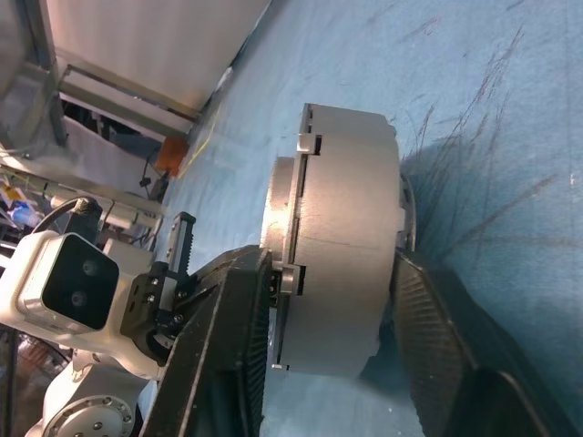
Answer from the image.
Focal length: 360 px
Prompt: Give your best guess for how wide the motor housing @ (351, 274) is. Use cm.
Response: Approximately 3.7 cm

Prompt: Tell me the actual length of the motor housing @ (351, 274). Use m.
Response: Approximately 0.084 m

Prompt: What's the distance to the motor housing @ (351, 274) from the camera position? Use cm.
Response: Approximately 9.2 cm

